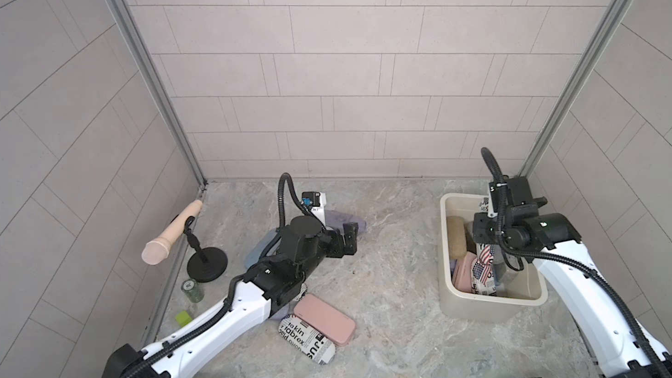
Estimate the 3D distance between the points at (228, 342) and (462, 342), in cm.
61.0
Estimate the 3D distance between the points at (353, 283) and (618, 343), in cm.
63.6
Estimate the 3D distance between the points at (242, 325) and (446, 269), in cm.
49.2
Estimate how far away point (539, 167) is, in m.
1.179
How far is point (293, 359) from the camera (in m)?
0.828
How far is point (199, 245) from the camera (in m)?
0.915
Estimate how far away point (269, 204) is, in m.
1.154
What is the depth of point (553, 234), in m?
0.519
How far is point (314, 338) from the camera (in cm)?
82.3
